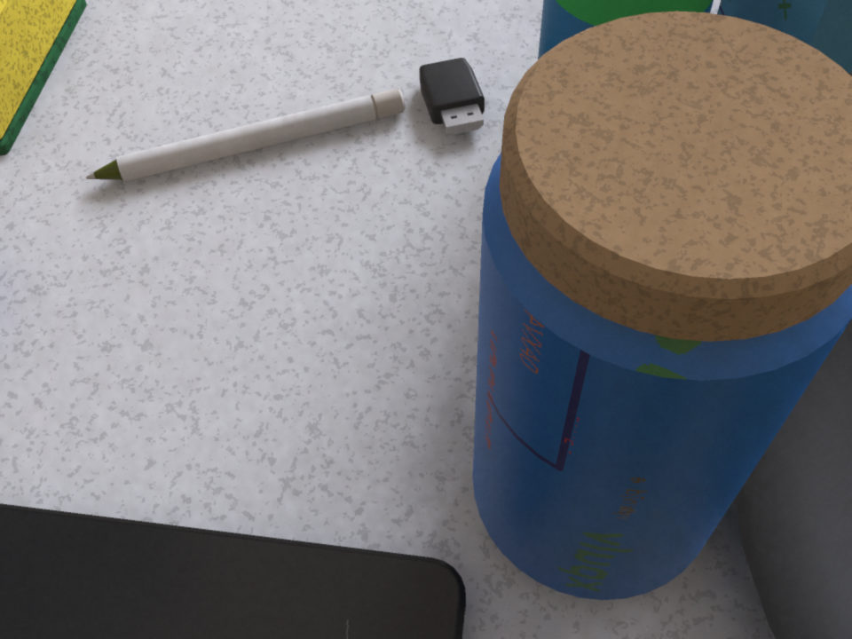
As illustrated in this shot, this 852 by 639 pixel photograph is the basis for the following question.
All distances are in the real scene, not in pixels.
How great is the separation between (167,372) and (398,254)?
0.084 metres

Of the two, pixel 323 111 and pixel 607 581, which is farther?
pixel 323 111

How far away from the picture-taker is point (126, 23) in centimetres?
37.6

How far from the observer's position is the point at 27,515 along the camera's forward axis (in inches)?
9.79

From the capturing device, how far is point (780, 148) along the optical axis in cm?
13.9

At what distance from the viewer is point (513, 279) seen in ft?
0.493

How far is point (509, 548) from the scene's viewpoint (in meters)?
0.234

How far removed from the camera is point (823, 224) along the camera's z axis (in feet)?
0.429

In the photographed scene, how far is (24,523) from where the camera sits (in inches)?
9.75

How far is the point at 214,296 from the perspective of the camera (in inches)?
11.73

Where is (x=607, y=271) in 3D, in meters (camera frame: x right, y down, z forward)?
(0.026, -0.007, 0.130)

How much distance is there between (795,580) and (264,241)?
192 millimetres

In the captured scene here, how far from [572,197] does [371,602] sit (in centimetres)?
13.8

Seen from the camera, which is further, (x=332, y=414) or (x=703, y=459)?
(x=332, y=414)

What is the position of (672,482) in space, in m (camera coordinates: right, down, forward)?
(0.047, 0.031, 0.173)

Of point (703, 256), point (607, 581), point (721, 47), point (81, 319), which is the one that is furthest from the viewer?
point (81, 319)

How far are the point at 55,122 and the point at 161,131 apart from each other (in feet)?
0.138

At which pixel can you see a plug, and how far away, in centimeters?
[453, 95], 33.3 centimeters
